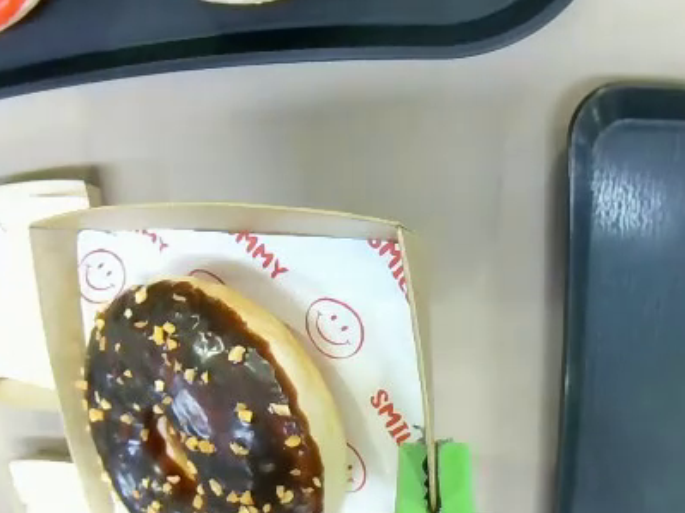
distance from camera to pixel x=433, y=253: 13.6 inches
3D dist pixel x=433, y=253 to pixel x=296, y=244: 8.0 inches
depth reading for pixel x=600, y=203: 12.7 inches
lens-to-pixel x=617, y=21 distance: 11.8 inches
